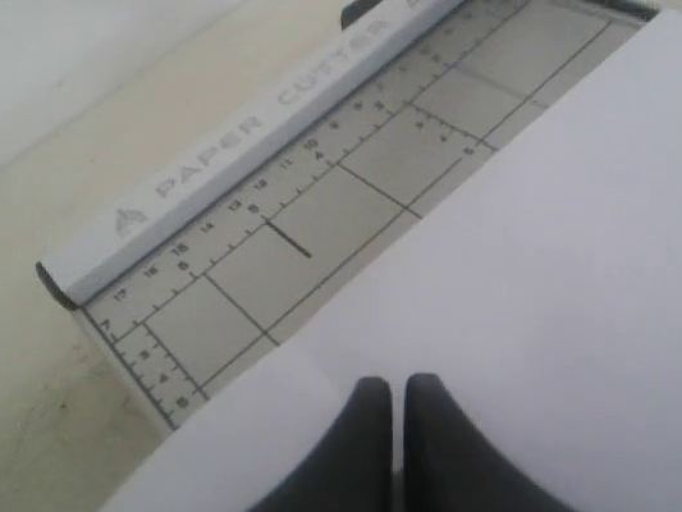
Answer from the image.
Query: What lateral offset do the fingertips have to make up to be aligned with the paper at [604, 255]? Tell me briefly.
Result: Best guess: 5.0 centimetres right.
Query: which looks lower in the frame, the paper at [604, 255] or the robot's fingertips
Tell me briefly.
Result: The robot's fingertips are lower in the frame.
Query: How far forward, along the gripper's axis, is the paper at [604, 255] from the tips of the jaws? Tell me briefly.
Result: 3.3 centimetres.
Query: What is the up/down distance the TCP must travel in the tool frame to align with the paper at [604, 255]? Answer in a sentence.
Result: That's 2.4 centimetres up, gripper frame.
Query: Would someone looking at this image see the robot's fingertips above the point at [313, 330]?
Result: No.
